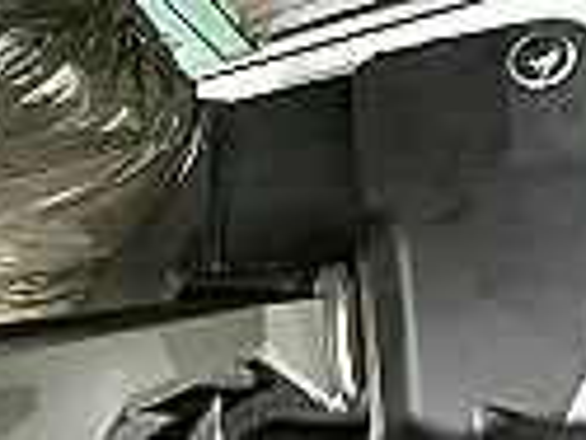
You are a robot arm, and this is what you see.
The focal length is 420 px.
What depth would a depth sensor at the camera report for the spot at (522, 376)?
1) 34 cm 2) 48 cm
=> 1
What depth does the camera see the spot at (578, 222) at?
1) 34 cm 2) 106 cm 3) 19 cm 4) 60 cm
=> 1
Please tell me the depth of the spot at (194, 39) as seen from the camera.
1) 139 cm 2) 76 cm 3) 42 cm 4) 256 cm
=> 2
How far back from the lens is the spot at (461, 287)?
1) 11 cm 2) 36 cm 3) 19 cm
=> 2
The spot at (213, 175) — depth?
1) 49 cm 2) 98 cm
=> 1
